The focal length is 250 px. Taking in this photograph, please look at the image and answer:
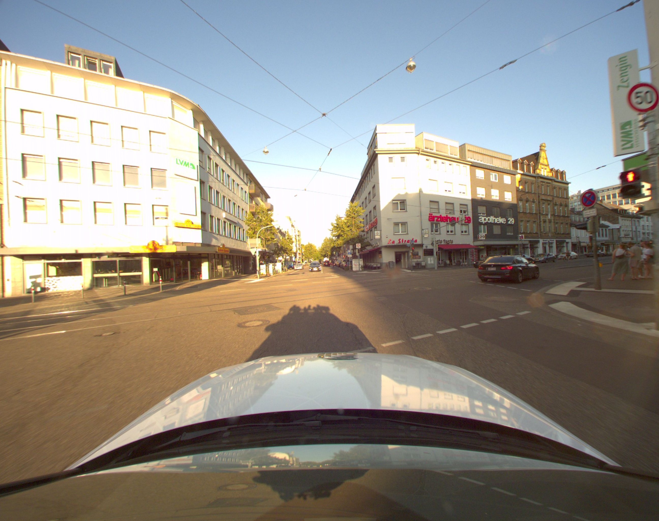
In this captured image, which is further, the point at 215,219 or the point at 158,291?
the point at 215,219

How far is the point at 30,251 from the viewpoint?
1597cm

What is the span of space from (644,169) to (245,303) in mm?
10836

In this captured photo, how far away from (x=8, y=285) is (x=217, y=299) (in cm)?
1795

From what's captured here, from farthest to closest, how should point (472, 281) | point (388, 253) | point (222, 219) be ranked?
point (388, 253)
point (222, 219)
point (472, 281)

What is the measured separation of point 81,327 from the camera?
628 centimetres

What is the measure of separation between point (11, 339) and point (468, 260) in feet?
143

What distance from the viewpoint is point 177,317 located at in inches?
280

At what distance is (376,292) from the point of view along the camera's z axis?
35.7 feet

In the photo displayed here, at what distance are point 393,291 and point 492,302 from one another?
378cm

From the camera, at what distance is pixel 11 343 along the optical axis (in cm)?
514

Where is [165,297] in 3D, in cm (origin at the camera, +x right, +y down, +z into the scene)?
(-832, 188, 1215)

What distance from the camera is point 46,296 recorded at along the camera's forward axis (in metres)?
15.5

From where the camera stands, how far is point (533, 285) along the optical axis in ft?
36.5

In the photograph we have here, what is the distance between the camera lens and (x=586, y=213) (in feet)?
30.7

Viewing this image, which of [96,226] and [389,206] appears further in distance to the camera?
[389,206]

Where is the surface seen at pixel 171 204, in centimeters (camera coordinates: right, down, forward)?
(-1381, -455, 2094)

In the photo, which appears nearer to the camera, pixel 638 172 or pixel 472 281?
pixel 638 172

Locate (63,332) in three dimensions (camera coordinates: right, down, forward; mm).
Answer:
(-6414, 1716, 5848)

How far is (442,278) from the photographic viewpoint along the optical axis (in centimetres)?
1585

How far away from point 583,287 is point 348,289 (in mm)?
9498

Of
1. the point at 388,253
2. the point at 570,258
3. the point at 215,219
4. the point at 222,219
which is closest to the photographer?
the point at 215,219

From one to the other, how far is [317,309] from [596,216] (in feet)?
35.9
